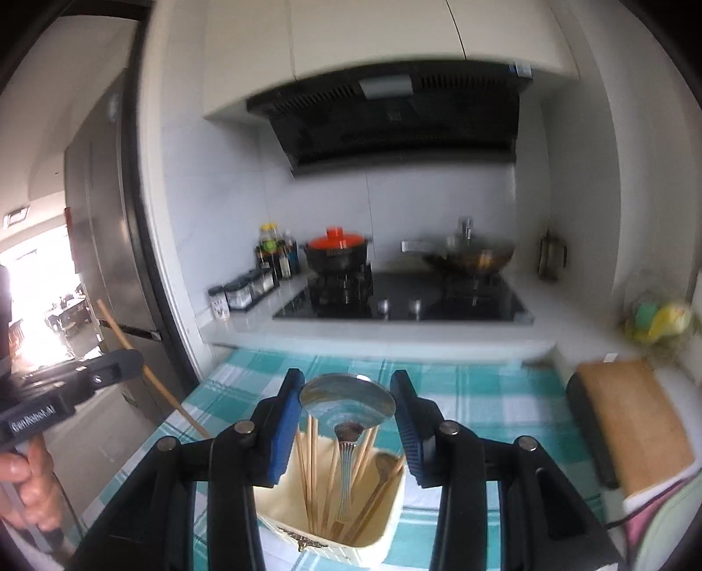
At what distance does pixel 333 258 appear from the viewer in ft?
2.786

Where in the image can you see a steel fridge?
[101, 246]

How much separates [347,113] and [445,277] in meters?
0.655

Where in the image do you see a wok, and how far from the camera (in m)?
(469, 256), 0.669 m

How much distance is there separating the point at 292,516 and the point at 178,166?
942 mm

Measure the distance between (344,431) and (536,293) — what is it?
0.916 metres

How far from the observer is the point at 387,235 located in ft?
3.628

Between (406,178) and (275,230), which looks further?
(275,230)

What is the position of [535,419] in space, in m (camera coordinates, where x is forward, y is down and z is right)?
(0.389, 0.222, 0.363)

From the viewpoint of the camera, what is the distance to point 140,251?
66.1 cm

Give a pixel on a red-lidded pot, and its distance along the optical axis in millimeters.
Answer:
[336,252], 834 millimeters

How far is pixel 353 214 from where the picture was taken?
3.641 feet

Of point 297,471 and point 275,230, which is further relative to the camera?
point 275,230

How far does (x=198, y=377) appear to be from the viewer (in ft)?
2.685

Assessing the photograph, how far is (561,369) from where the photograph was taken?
0.450m

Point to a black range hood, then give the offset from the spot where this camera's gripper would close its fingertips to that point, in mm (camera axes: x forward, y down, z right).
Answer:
(395, 118), offset (625, -668, 166)

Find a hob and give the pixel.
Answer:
(408, 303)

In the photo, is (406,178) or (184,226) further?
(406,178)

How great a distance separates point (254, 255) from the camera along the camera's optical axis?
3.670ft

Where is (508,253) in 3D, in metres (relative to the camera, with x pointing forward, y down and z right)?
(0.677, -0.146, 0.475)

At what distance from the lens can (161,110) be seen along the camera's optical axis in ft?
1.706

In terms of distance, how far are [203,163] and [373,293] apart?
2.522 feet
